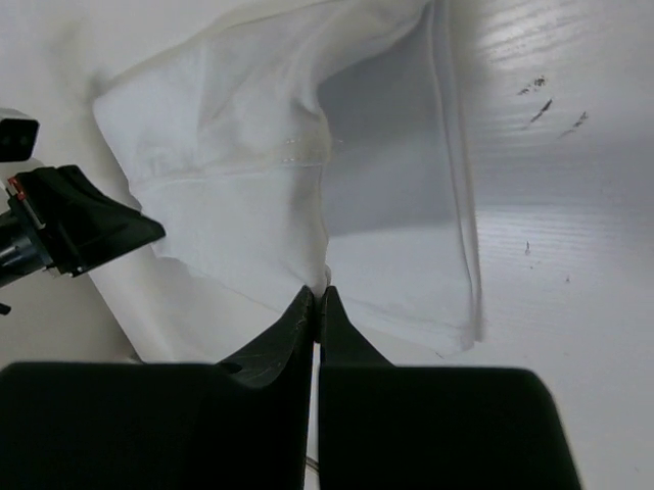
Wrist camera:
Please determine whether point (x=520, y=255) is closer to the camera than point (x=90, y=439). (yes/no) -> No.
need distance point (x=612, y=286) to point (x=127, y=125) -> Roughly 37.9 centimeters.
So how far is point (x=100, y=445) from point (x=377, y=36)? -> Roughly 19.3 centimeters.
